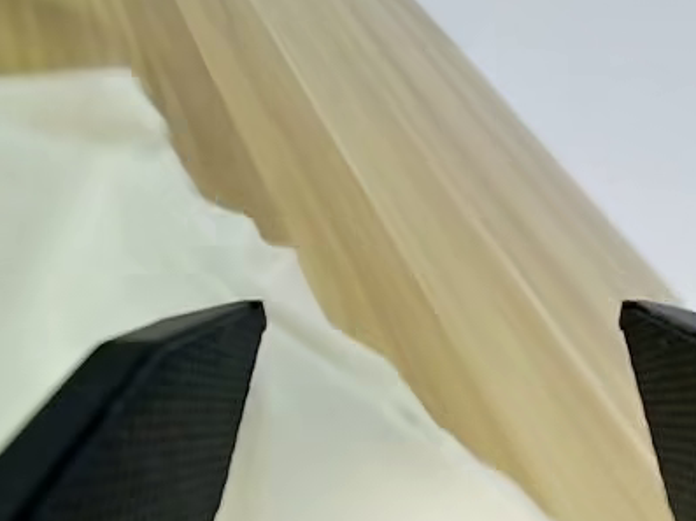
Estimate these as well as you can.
estimated depth of point 218,367: 86mm
dist point 205,453 to point 218,367: 13mm
distance camera to point 205,356: 81mm
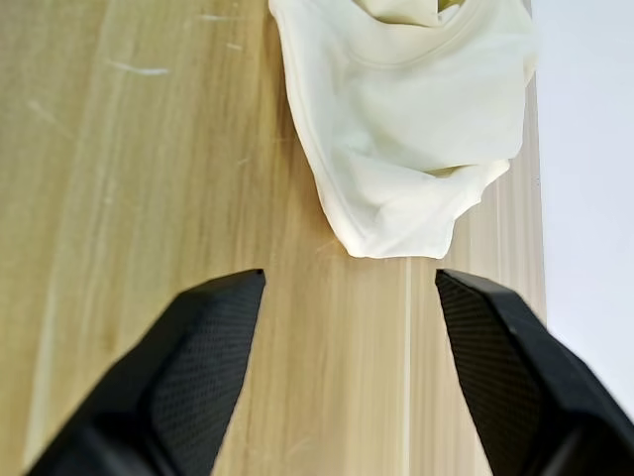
estimated depth of point 183,131: 115mm
dist point 352,418 to point 248,125: 178mm
distance camera to point 344,393: 184mm
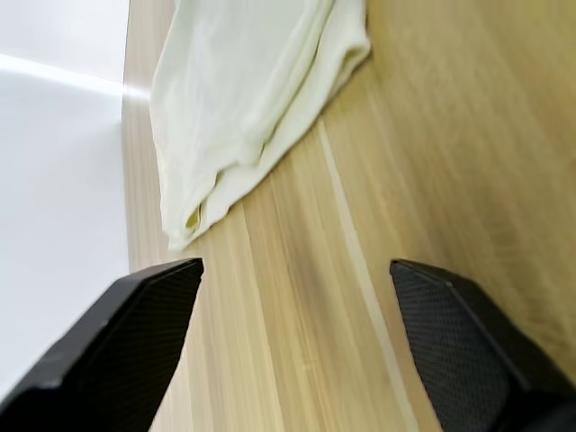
estimated depth of point 262,310: 191mm
dist point 454,84 to point 377,354: 109mm
distance camera to point 546,40: 77mm
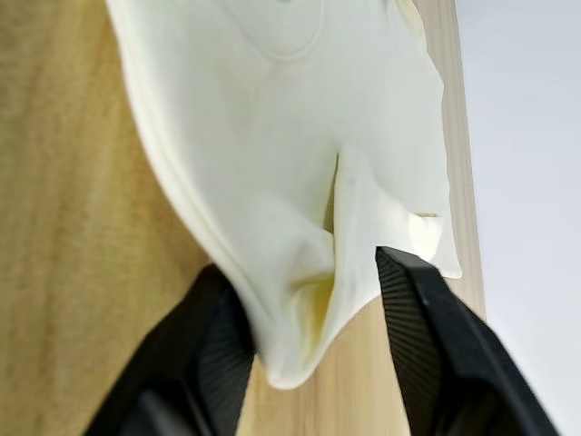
estimated depth of point 77,317: 72mm
dist point 75,256 to point 99,117: 40mm
distance camera to point 99,117: 79mm
